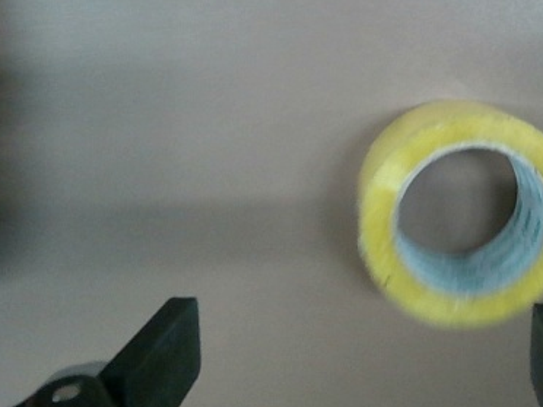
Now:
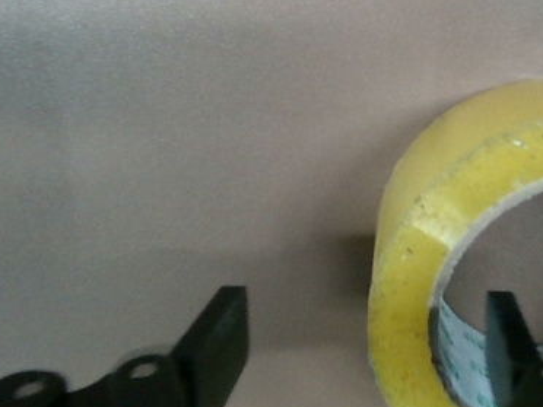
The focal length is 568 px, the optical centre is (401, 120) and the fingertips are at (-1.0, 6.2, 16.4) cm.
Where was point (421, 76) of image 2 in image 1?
[388, 94]
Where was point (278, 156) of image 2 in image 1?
[305, 138]
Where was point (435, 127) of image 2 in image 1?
[397, 121]
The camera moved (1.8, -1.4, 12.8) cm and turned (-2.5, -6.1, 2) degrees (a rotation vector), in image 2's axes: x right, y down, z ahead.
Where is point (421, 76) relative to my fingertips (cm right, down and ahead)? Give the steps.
In image 1: (388, 94)
Lens distortion: small
With the camera's turn undone = (388, 94) rotated by (2.5, 6.1, -2) degrees = (447, 68)
Parallax in x = 447 − 421 = 26 px
Pixels from centre = 447 − 401 = 46 px
Depth = (focal length × move right − pixels from centre × move ahead) ÷ parallax = (568 × 1.8 − 46 × 12.8) ÷ 26 = (1022.4 − 588.8) ÷ 26 = 433.6 ÷ 26 = 16.7 cm
Right of the camera = (x − centre x) × depth ÷ focal length = (421 − 401) × 16.7 ÷ 568 = 0.6 cm
Down from the camera = (y − centre y) × depth ÷ focal length = (76 − 120) × 16.7 ÷ 568 = -1.3 cm
From the fingertips = (right, down, depth) − fingertips = (0.6, -1.3, 16.7) − (-1.0, 6.2, 16.4) = (1.6, -7.5, 0.3) cm
Would closing now pinch that exact spot? no
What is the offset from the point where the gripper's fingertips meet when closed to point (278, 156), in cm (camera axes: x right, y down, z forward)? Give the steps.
In image 1: (305, 138)
Lens distortion: small
With the camera's turn undone = (305, 138) rotated by (2.5, 6.1, -2) degrees = (367, 115)
Parallax in x = 367 − 278 = 89 px
Pixels from centre = 367 − 401 = -34 px
Depth = (focal length × move right − pixels from centre × move ahead) ÷ parallax = (568 × 1.8 − (-34) × 12.8) ÷ 89 = (1022.4 − (-435.2)) ÷ 89 = 1457.6 ÷ 89 = 16.4 cm
Right of the camera = (x − centre x) × depth ÷ focal length = (278 − 401) × 16.4 ÷ 568 = -3.6 cm
Down from the camera = (y − centre y) × depth ÷ focal length = (156 − 120) × 16.4 ÷ 568 = 1.0 cm
From the fingertips = (right, down, depth) − fingertips = (-3.6, 1.0, 16.4) − (-1.0, 6.2, 16.4) = (-2.6, -5.2, 0.0) cm
Would closing now pinch that exact spot? no
